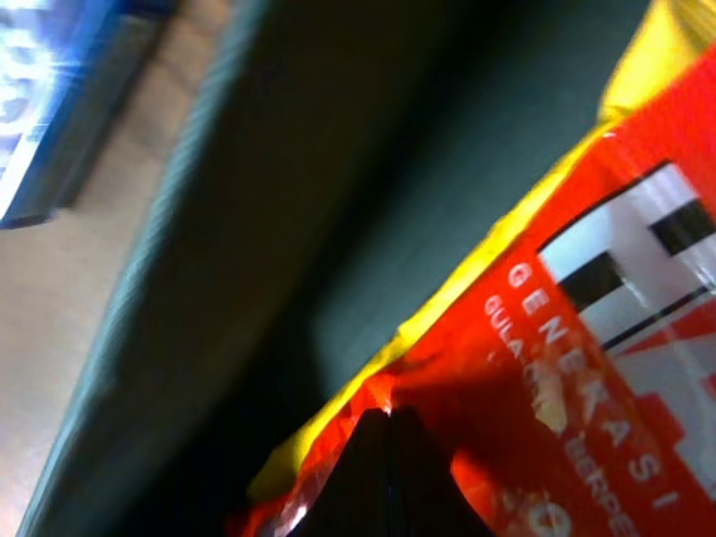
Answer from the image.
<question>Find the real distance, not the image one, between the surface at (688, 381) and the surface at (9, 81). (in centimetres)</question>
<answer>15.3 cm</answer>
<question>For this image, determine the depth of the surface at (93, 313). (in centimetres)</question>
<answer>16.7 cm</answer>
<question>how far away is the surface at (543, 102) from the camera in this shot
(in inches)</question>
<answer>4.0 in</answer>
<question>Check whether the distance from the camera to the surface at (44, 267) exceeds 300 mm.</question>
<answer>nope</answer>
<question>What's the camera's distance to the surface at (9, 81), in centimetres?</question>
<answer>12.0 cm</answer>
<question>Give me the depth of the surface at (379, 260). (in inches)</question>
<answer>4.9 in</answer>
